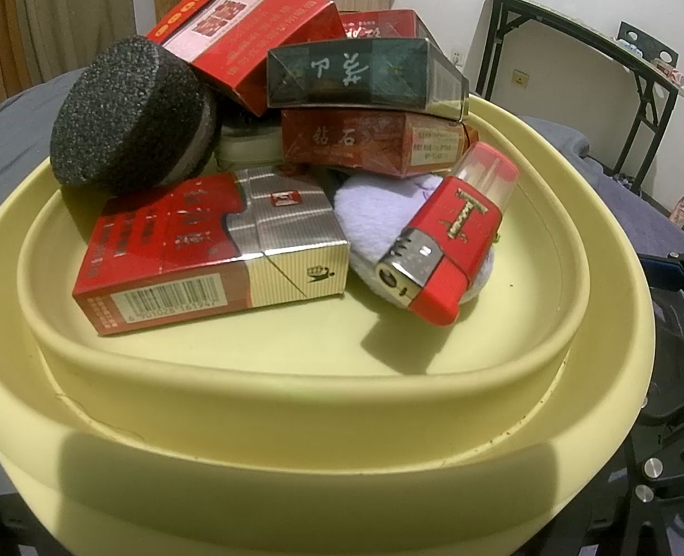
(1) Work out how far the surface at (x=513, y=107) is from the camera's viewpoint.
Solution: The depth is 1677 mm.
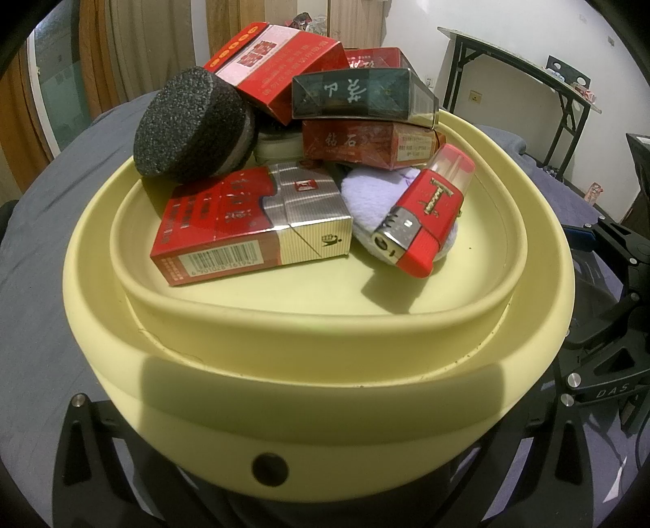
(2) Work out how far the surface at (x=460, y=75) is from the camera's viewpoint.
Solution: The depth is 1246 mm.
